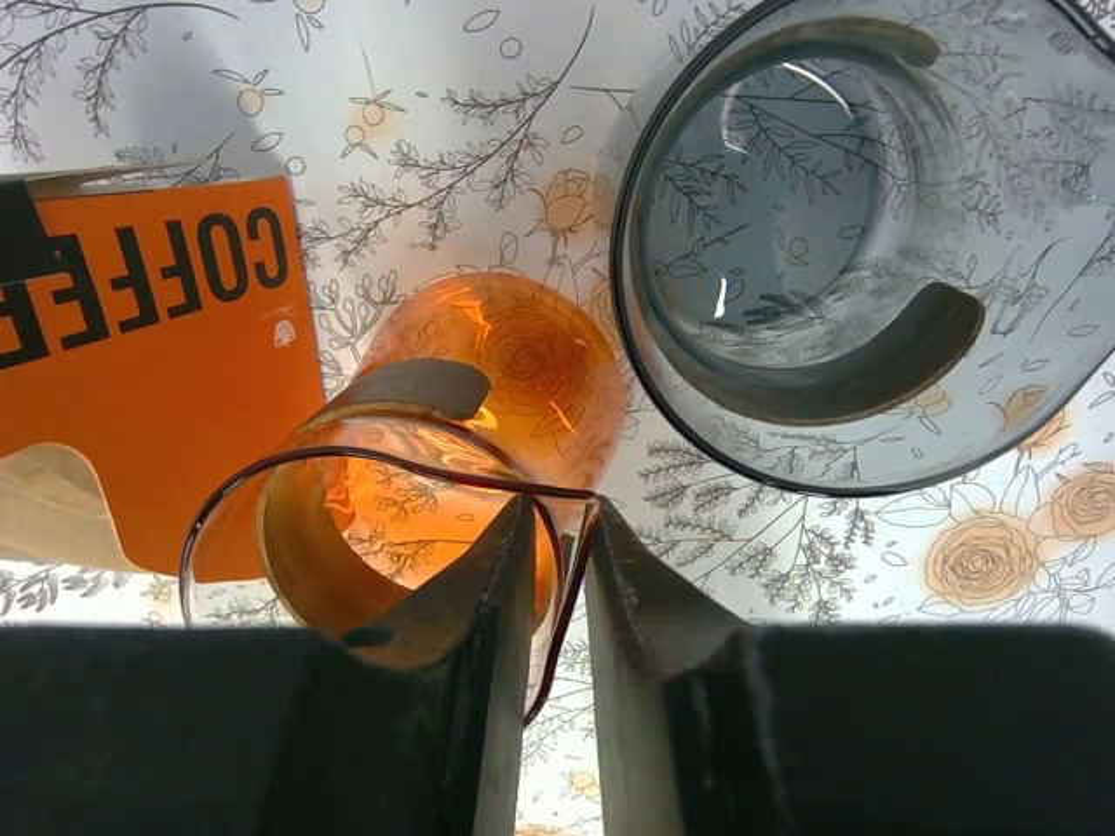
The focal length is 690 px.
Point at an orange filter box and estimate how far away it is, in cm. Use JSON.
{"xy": [161, 352], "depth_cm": 17.5}
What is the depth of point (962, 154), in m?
0.201
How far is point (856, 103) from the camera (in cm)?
19.9
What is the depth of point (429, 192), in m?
0.220
